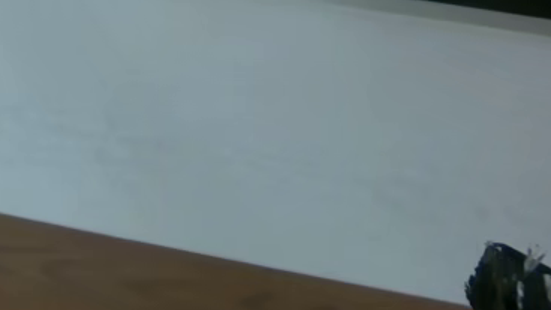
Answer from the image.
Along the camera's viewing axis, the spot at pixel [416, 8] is 59.3cm out.
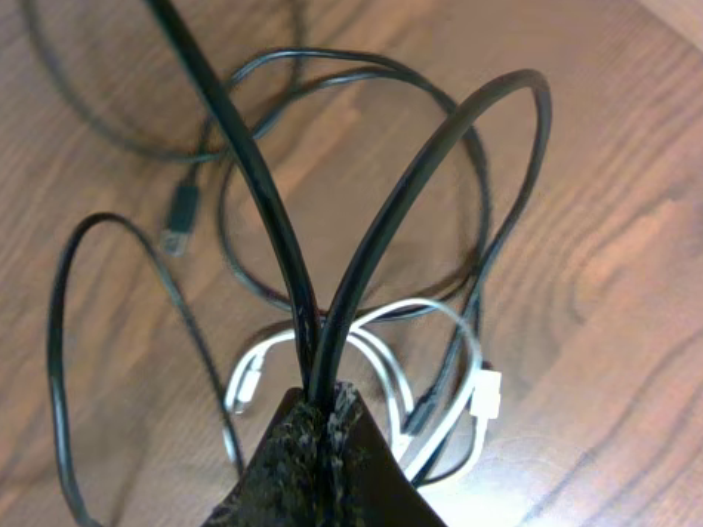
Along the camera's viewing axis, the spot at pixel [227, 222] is 28.2cm out.
